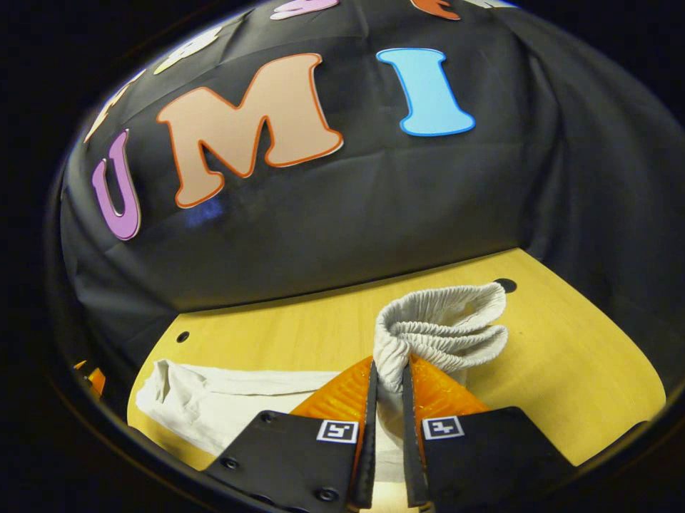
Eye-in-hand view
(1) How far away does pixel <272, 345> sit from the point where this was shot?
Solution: 13.6 inches
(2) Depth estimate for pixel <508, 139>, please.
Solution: 12.4 inches
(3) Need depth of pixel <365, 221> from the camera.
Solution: 15.0 inches
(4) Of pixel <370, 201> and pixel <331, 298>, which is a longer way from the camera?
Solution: pixel <331, 298>
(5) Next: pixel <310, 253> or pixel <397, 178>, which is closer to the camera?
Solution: pixel <397, 178>
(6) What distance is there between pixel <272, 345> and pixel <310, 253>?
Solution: 7.6 inches
